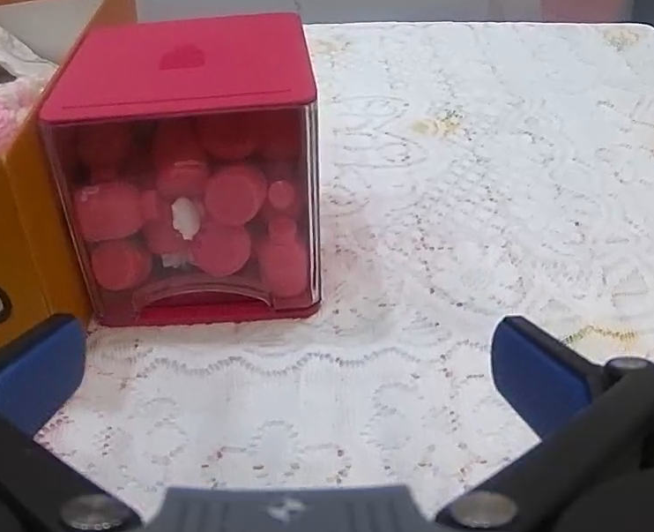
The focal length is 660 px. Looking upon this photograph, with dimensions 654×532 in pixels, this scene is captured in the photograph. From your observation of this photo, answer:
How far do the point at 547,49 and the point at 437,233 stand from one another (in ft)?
1.076

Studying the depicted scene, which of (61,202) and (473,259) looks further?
(473,259)

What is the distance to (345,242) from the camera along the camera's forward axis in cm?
36.9

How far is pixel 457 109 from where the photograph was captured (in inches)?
19.55

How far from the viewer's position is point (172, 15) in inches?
67.50

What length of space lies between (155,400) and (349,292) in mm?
112

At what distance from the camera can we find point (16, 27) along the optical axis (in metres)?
0.438

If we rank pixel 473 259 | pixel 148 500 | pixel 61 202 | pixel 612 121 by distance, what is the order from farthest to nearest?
1. pixel 612 121
2. pixel 473 259
3. pixel 61 202
4. pixel 148 500

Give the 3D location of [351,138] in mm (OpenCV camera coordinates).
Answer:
(17, -89, 461)

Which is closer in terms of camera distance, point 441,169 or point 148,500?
point 148,500

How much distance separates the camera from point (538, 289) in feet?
1.096

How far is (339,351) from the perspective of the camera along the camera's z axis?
30.2 centimetres

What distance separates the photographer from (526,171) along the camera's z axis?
42.6cm

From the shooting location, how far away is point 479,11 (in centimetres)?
172.2

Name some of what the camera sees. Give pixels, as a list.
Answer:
- red-lidded clear cube (196, 179)

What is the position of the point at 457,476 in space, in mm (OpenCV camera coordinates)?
(51, 83, 247)

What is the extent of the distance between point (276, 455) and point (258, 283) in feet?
0.274

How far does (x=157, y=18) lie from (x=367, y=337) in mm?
1654
